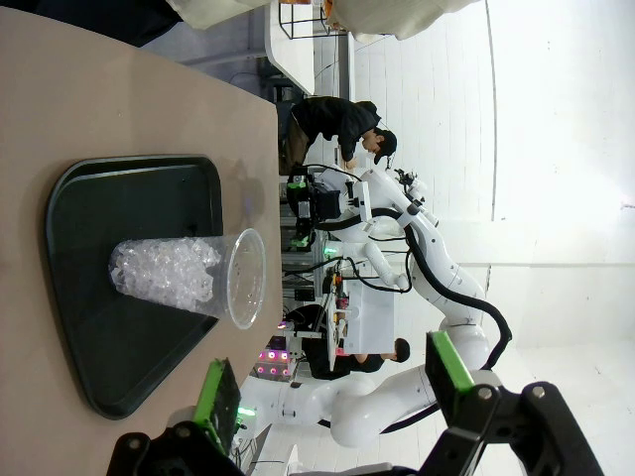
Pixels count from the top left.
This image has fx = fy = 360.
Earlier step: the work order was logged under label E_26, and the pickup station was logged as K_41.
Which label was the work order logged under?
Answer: E_26
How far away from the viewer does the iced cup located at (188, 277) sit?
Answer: 30 centimeters
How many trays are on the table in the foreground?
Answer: One
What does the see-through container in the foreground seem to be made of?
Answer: It seems to be made of clear plastic.
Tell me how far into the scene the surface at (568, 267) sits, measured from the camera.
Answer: 391 centimeters
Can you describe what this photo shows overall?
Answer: The view is turned on its side and shows a tan table with a dark tray holding a clear plastic cup of what looks like ice. Behind it are white robot arms, people in dark clothing and a bright white wall. Black gripper fingers with green parts show at the edge of the photo.
